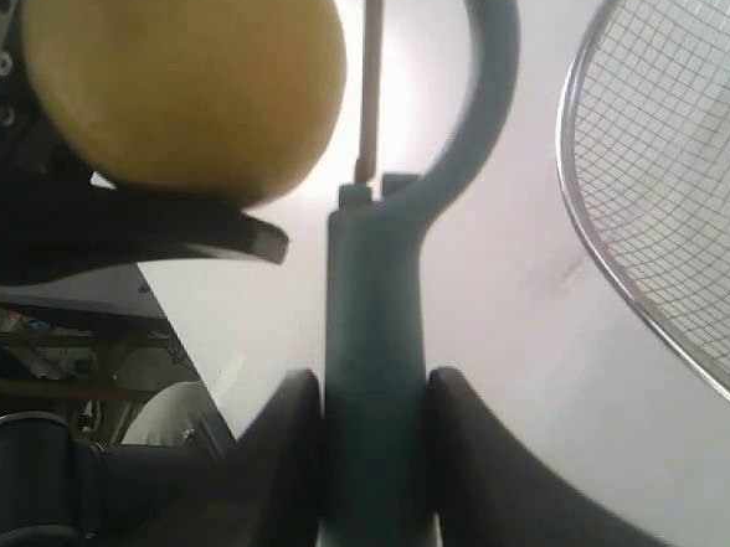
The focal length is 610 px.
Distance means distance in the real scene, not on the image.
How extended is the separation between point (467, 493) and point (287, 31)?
7.8cm

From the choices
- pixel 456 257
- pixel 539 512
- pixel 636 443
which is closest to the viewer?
pixel 539 512

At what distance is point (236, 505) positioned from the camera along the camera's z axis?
0.248 feet

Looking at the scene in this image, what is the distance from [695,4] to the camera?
0.255 m

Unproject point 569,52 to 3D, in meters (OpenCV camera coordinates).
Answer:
(0.114, -0.124, 0.342)

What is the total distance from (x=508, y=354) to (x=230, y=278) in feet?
1.013

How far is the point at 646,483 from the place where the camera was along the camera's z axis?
10.03 inches

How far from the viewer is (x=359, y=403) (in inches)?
4.04

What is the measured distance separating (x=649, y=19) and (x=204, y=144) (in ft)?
0.755

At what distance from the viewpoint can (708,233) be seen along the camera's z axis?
25.9 cm

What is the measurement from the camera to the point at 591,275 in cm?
29.7

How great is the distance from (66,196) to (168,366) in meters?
1.734

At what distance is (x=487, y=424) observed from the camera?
94 millimetres

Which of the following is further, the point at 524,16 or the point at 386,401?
the point at 524,16

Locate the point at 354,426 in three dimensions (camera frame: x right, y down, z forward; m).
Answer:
(-0.002, 0.025, 0.102)

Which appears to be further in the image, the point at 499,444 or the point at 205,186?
the point at 205,186

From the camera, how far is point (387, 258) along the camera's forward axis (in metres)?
0.109

